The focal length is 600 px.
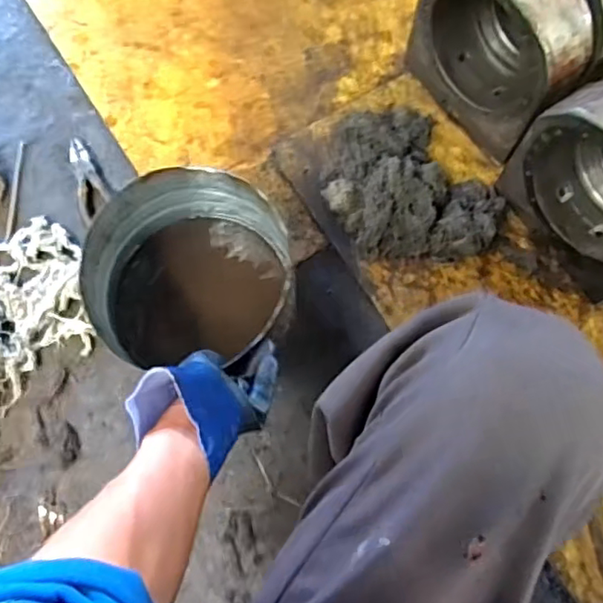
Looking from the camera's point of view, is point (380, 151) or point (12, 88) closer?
point (380, 151)

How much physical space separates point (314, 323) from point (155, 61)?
506 mm

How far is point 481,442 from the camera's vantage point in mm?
294

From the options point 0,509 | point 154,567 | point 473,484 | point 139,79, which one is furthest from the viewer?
point 139,79

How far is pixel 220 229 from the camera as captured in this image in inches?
34.38

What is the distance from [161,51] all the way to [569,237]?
0.693 metres

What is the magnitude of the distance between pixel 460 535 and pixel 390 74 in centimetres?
83.5

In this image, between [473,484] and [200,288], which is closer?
[473,484]

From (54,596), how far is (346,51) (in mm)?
907

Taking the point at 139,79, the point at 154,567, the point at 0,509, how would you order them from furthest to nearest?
the point at 139,79 > the point at 0,509 > the point at 154,567

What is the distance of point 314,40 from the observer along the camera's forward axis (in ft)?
3.274

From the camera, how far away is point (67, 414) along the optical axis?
815 mm

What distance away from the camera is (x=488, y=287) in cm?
86.6

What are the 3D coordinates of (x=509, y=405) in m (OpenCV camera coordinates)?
(0.103, 0.052, 0.294)

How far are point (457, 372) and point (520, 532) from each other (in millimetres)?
85

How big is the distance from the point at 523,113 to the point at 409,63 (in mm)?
219

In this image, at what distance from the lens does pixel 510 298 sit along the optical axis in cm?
86.6

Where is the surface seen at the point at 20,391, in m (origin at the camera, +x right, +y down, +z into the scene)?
(-0.391, 0.126, 0.823)

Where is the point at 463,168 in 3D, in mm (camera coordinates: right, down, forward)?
(247, -203, 922)

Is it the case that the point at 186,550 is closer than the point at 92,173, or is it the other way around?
the point at 186,550

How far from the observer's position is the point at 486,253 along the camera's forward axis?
87.8cm

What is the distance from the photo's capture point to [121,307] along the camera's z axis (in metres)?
0.864

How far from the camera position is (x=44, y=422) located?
2.652 ft
